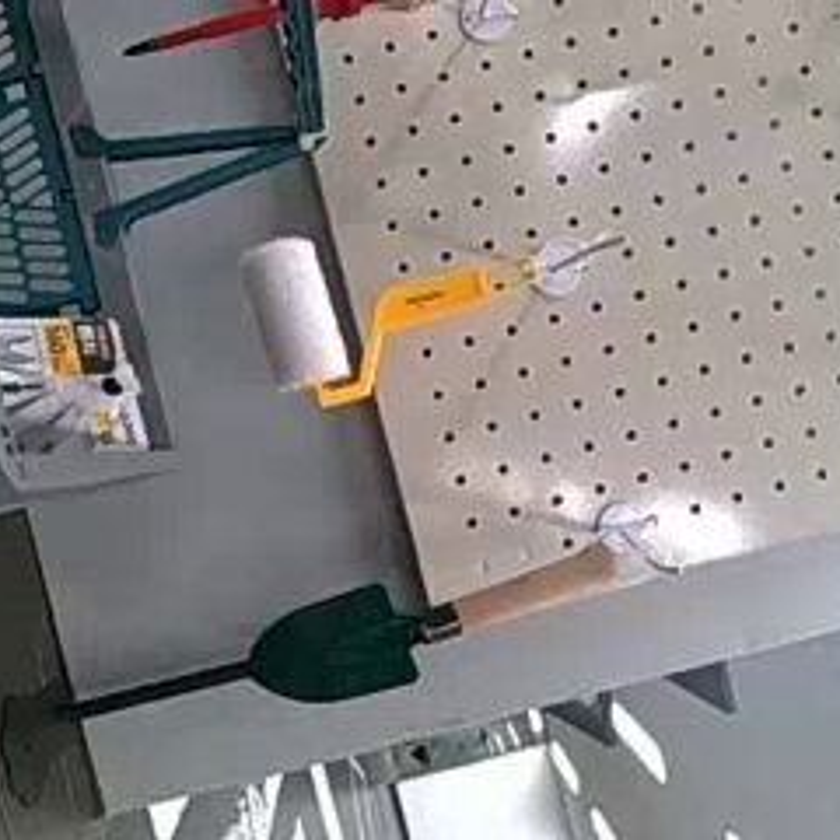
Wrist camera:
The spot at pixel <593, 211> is three centimetres above the table.
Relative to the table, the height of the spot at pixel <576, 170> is three centimetres.
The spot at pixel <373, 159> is three centimetres above the table.
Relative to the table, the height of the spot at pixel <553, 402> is three centimetres.
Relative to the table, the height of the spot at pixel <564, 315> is three centimetres.
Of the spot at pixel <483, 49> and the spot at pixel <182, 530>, the spot at pixel <182, 530> is lower.
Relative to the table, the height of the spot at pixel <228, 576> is zero centimetres.
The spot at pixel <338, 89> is three centimetres above the table.
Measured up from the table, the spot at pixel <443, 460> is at three centimetres.
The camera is fifty-three centimetres above the table.
